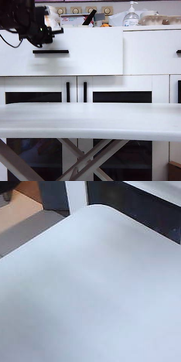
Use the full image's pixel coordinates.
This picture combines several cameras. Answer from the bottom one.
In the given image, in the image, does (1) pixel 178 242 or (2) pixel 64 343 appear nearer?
(2) pixel 64 343

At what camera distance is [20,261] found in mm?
626

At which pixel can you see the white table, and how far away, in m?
(128, 323), 0.524 m

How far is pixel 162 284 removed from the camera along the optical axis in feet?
1.865

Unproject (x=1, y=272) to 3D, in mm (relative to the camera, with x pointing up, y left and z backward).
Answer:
(-2, 154, -612)

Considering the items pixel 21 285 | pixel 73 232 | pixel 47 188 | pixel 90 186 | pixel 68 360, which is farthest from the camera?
pixel 47 188

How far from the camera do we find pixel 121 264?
1.981ft

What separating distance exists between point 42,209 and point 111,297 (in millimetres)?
1572

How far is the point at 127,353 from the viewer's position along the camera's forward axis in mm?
491

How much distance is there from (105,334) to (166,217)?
27.7 centimetres

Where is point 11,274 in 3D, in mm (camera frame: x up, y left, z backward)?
(-6, 137, -606)

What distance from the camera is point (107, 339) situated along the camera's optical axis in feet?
1.668

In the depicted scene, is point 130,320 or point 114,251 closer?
point 130,320

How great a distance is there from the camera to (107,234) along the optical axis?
0.657 m

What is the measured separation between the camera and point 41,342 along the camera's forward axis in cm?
51.3

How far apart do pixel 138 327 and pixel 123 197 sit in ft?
1.034

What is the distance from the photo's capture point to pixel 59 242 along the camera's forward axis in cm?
65.2

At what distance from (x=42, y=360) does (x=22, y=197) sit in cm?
177.5
